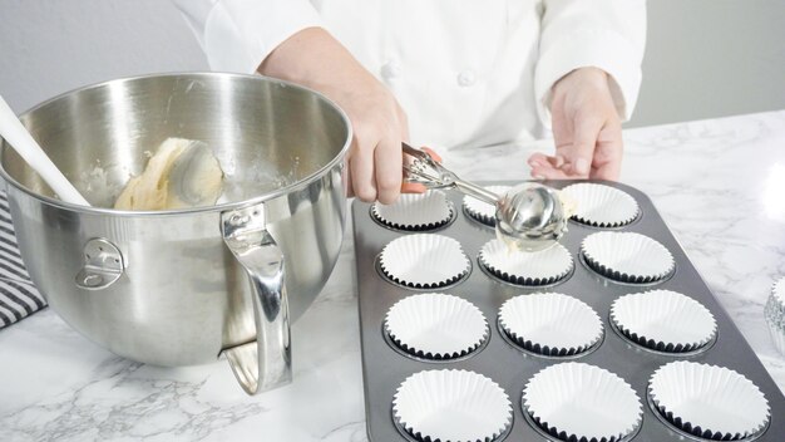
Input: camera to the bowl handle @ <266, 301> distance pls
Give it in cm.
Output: Estimated at 74.4 cm.
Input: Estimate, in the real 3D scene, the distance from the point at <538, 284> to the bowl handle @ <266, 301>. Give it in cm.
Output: ~25.4 cm
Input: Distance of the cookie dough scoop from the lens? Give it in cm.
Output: 94.6 cm, roughly.
